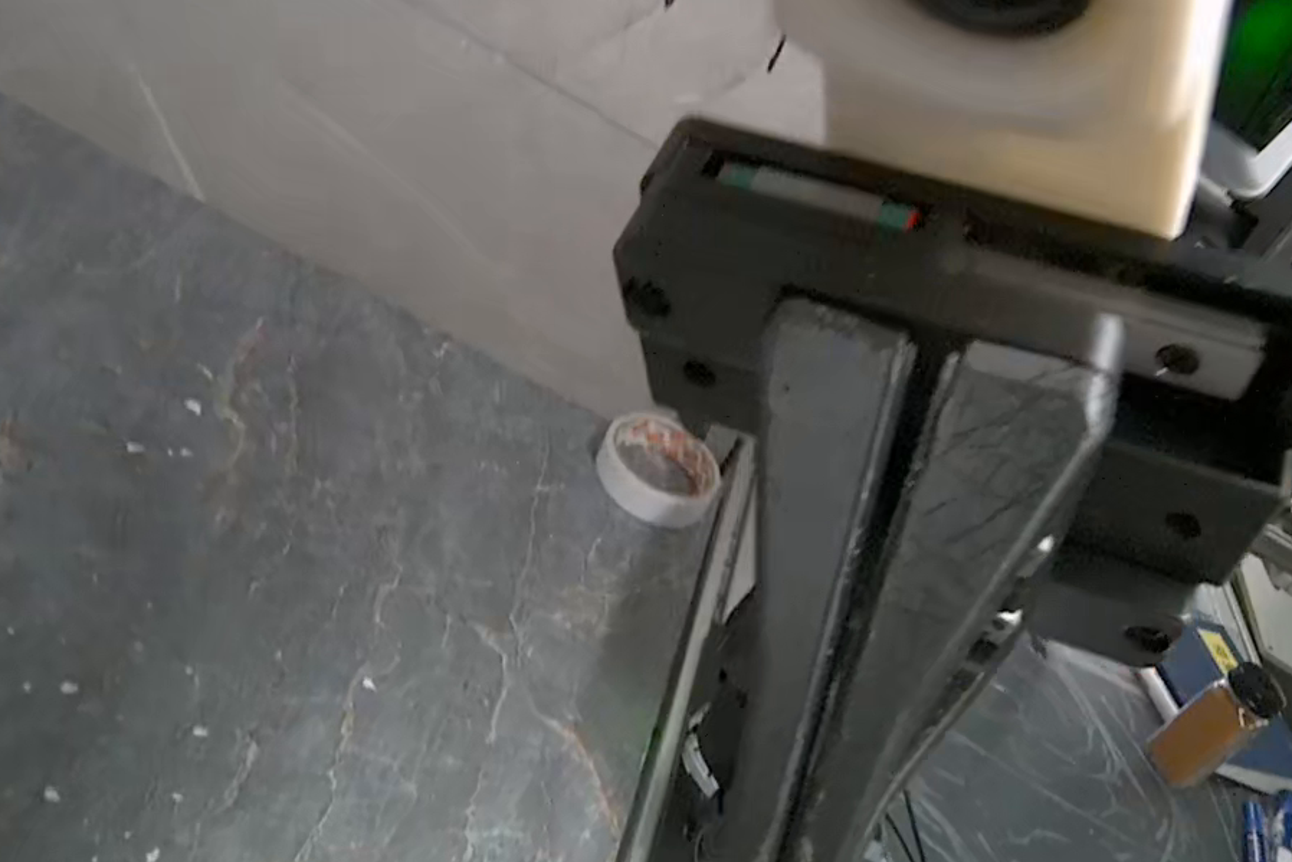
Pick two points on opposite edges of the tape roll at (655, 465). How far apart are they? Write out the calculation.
Actual size ≈ 9.3 cm
Opposite edges: (605, 435), (710, 505)
Apparent size = √((710 - 605)² + (505 - 435)²) = 126 px
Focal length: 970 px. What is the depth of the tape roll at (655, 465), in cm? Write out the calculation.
Distance = focal length × actual size / apparent size = 970 × 9.3 / 126 = 71.6 cm
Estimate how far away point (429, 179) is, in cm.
74.1
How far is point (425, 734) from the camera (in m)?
0.501
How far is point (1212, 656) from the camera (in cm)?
93.5
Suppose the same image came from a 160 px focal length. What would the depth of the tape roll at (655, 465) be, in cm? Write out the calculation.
Distance = focal length × actual size / apparent size = 160 × 9.3 / 126 = 11.8 cm
